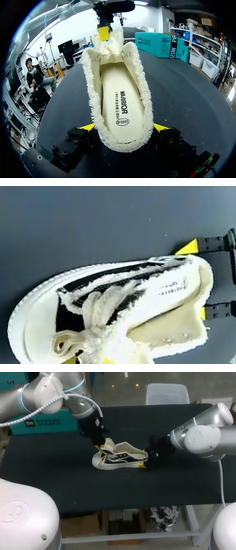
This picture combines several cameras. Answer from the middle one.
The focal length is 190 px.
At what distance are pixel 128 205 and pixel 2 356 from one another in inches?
9.72

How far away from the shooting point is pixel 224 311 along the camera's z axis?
24.9cm

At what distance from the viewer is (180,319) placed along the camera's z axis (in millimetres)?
217

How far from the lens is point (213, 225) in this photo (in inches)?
13.31

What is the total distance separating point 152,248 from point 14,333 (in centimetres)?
20.3

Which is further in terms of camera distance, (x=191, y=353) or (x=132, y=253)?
(x=191, y=353)

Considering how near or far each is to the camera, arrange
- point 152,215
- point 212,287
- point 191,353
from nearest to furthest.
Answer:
point 152,215, point 191,353, point 212,287

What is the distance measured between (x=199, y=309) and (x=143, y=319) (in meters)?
0.078

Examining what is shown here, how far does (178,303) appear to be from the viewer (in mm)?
243

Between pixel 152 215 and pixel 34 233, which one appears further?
pixel 152 215

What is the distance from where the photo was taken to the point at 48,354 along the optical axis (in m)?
0.159

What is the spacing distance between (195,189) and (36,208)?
0.291 m

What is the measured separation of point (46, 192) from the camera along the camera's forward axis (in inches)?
7.87

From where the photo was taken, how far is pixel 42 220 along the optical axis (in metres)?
0.197

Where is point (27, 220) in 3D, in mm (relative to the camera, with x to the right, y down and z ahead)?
(-99, -63, 189)

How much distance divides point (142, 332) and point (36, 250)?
5.91 inches

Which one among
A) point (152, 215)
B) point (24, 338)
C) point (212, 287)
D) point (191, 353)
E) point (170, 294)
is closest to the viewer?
point (24, 338)

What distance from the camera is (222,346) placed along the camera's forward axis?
0.342 metres

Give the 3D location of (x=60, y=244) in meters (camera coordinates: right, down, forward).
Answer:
(-0.064, -0.036, 0.205)

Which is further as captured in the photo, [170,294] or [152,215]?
[152,215]

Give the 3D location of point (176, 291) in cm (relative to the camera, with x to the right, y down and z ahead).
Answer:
(7.7, 2.1, 24.1)

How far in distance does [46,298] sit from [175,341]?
0.139 m

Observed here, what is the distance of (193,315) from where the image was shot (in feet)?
0.710
